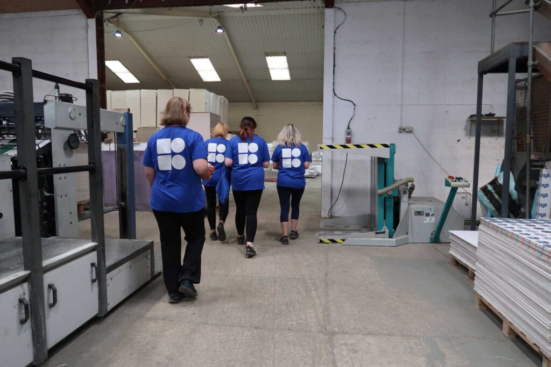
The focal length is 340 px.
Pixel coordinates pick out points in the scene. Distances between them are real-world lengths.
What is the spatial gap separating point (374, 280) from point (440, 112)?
12.3 feet

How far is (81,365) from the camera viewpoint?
196 centimetres

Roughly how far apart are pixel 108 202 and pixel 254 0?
4.66 meters

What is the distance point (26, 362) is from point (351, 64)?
5676 mm

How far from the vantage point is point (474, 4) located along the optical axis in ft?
18.4

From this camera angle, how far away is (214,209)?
14.9 feet

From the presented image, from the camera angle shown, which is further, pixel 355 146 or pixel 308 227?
pixel 308 227

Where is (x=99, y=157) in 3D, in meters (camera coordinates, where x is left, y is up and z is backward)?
(1.21, 0.18, -2.35)

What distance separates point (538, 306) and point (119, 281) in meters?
2.76

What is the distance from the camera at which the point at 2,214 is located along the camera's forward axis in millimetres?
2430

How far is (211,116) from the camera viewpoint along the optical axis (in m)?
7.08

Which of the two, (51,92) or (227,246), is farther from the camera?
(51,92)

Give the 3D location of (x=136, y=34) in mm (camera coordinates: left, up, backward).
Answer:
(3736, 4018, -9211)

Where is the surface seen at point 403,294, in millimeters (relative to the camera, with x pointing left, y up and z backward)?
(-1098, -957, -2945)

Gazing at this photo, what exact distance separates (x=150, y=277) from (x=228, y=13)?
7002mm

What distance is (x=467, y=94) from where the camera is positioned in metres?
5.69

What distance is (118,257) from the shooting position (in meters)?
2.66

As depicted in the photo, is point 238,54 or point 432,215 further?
point 238,54

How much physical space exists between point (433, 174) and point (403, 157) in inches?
22.9

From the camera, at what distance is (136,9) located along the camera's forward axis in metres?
7.66

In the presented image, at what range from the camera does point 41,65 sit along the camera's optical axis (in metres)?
6.86

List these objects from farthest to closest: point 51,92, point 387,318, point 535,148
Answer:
point 51,92 > point 535,148 > point 387,318

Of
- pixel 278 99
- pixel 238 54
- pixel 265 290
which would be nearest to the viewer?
pixel 265 290
